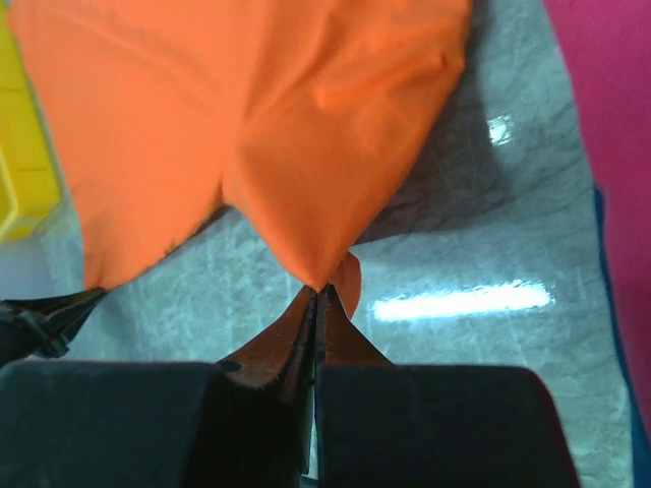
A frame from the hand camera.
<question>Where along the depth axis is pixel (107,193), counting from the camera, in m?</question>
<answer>0.490 meters.</answer>
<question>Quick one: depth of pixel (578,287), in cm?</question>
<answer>18.5 centimeters.</answer>
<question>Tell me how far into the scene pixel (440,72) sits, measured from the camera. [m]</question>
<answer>0.192 meters.</answer>
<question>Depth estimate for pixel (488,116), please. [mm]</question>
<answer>196 millimeters.</answer>
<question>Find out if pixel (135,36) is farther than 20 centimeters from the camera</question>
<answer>Yes.</answer>
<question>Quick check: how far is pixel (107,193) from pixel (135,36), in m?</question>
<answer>0.200 meters.</answer>
